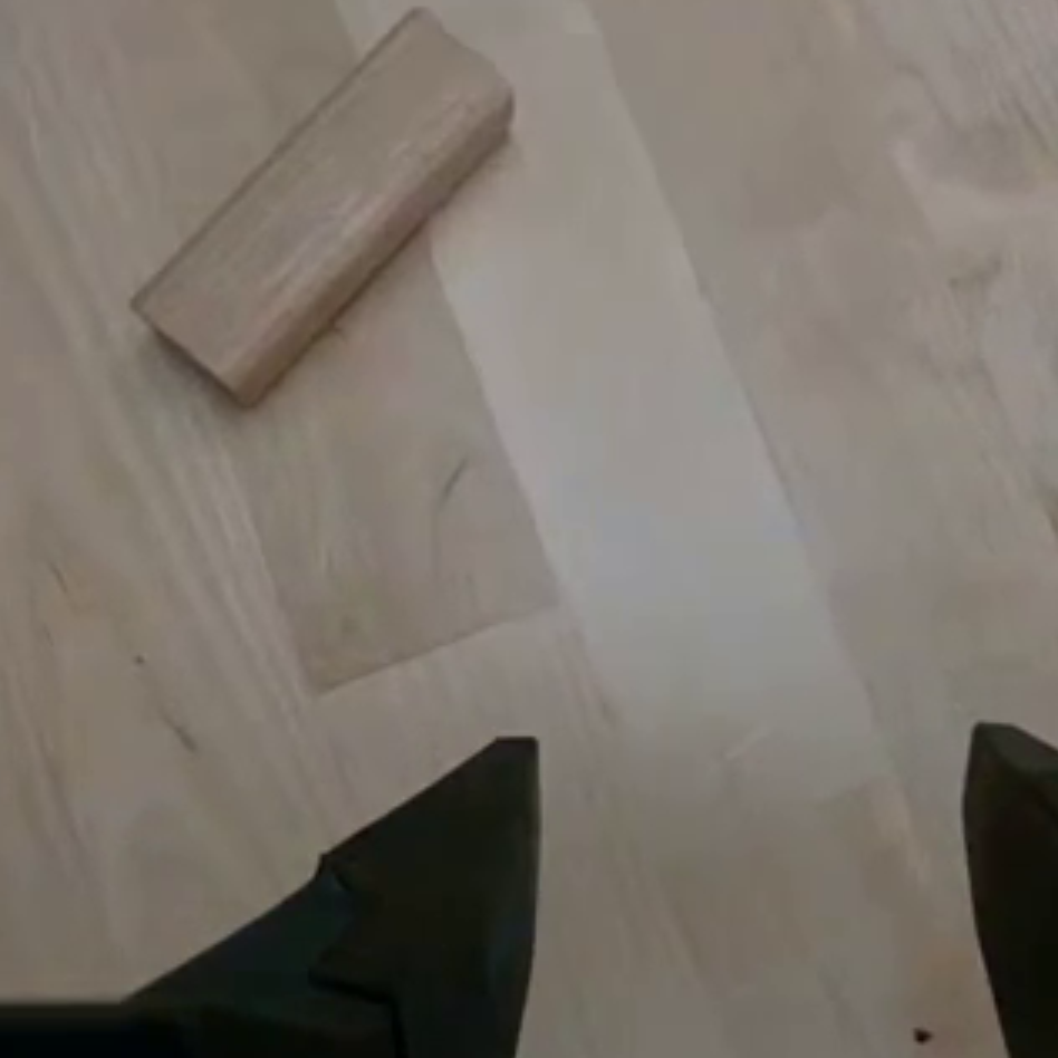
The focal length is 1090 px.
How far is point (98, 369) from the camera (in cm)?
19.7
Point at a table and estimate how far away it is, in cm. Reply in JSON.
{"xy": [1042, 380], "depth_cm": 21.2}
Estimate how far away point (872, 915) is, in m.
0.195
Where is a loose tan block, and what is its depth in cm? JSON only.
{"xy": [329, 199], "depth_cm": 19.1}
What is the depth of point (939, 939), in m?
0.196
